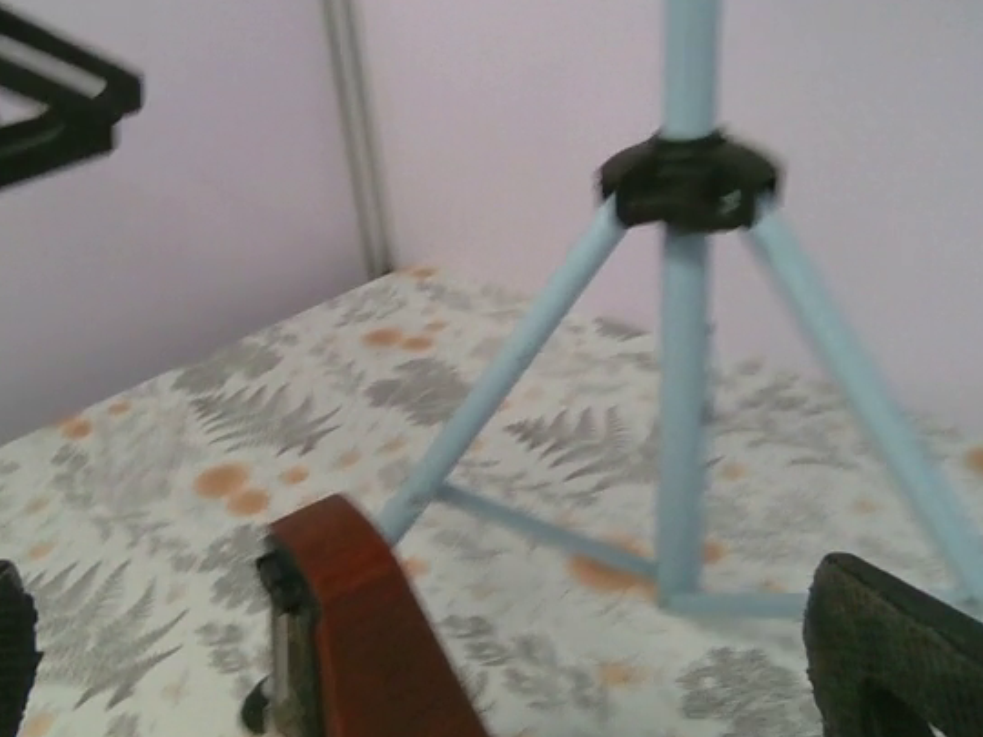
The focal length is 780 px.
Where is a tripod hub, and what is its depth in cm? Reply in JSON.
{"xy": [690, 179], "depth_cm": 27.0}
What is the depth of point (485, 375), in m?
0.318
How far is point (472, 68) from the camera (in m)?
0.743
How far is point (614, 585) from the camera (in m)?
0.445
